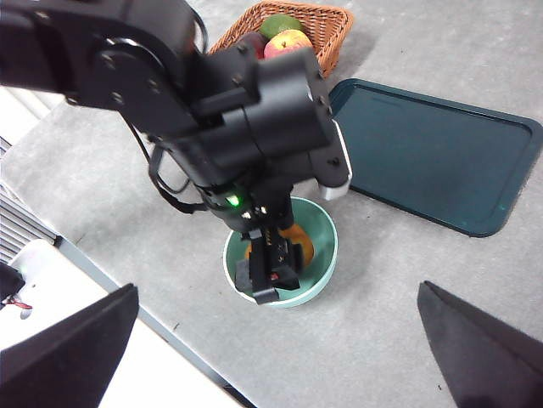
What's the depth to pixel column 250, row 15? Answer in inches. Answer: 24.9 in
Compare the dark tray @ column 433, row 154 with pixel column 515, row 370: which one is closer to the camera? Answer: pixel column 515, row 370
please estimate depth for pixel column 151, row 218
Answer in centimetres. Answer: 53.2 cm
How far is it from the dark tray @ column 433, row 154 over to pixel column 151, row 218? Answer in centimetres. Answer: 37.5 cm
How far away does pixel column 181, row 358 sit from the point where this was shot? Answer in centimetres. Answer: 41.1 cm
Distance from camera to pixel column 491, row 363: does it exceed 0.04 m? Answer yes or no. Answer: yes
